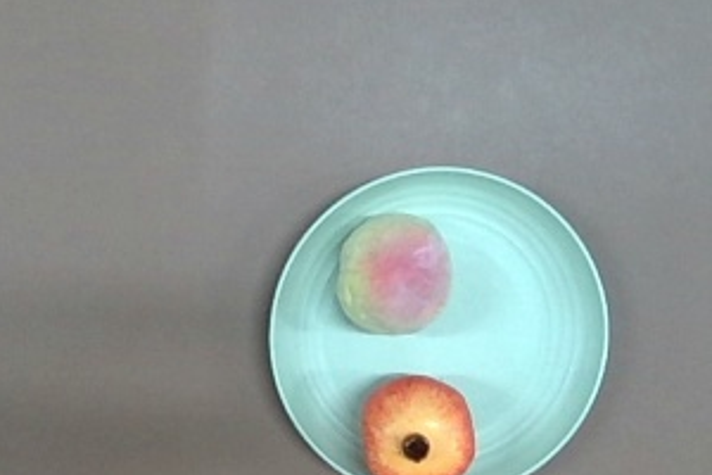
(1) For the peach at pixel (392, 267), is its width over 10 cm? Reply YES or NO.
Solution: NO
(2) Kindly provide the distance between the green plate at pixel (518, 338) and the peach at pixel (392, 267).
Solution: 12.4 cm
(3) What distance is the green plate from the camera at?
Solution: 62.4 cm
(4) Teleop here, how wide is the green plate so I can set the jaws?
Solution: 22.5 cm
